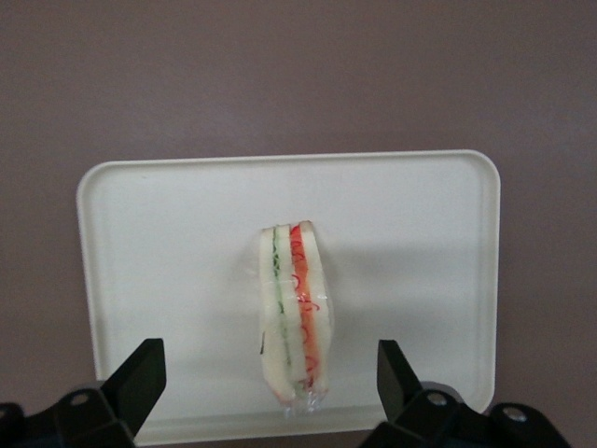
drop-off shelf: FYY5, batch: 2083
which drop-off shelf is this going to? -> It's going to shelf FYY5.
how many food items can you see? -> Just one
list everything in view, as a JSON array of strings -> ["sandwich", "white tray", "brown surface", "black gripper fingers"]
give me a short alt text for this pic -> Wrapped sandwich on a white tray
Say the depth of the cream tray located at [168, 243]. Answer in inches. -> 12.7in.
